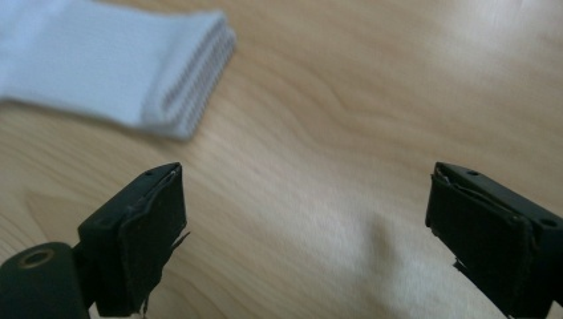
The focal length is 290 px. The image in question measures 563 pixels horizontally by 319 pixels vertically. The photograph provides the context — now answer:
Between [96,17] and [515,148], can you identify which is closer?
[515,148]

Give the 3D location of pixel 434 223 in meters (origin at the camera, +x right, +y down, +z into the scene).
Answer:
(0.046, 0.019, 0.086)

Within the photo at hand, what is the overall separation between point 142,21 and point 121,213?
14.2cm

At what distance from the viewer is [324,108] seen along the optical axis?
0.15 metres

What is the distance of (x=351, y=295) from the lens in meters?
0.12

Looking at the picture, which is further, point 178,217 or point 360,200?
point 360,200

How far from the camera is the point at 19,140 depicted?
5.76 inches

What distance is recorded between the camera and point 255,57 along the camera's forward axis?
166mm

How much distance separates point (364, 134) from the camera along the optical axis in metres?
0.14

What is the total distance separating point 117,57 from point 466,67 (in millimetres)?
193

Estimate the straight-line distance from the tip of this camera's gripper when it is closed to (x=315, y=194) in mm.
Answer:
23

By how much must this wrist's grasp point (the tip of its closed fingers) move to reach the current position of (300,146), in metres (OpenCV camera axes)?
(0.001, -0.013, 0.030)

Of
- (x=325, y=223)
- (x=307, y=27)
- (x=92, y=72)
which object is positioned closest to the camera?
(x=325, y=223)

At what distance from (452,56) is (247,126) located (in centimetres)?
12.4

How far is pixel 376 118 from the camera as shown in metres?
0.15

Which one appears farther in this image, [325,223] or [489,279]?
[325,223]

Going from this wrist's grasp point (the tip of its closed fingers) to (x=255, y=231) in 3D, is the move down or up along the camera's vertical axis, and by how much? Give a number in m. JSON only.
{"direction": "down", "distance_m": 0.025}

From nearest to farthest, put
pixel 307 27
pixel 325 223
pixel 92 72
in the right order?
1. pixel 325 223
2. pixel 92 72
3. pixel 307 27

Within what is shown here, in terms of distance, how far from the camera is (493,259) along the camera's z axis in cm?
6.7

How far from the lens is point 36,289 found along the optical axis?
0.05 metres

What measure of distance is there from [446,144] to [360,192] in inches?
2.02

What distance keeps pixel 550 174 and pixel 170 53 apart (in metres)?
0.19

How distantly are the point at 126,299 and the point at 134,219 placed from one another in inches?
0.65

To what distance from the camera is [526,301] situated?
2.38 inches

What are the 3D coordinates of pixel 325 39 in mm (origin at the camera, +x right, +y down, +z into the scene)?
(27, -71, 171)

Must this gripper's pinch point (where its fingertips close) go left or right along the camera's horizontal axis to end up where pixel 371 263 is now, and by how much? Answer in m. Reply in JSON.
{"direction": "right", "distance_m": 0.029}

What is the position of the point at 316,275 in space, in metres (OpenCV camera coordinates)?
(0.015, 0.048, 0.118)
